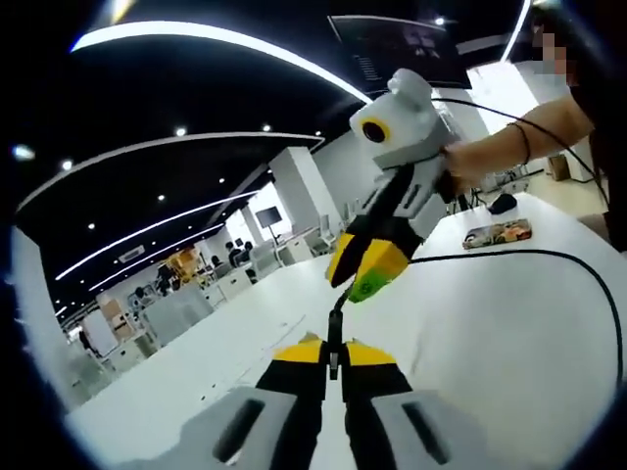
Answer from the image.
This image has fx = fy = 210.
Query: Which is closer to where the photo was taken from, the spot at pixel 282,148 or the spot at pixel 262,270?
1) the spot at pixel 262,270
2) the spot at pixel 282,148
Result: 1)
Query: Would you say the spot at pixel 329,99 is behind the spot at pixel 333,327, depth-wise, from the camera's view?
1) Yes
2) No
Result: 1)
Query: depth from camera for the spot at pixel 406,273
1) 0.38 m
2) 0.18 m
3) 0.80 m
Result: 1)
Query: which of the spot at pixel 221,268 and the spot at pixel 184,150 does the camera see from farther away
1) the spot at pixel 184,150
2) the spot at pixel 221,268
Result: 2)
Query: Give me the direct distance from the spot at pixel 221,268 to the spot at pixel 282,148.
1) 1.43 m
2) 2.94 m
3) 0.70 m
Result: 2)
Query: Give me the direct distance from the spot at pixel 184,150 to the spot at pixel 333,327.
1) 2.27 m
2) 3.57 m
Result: 2)
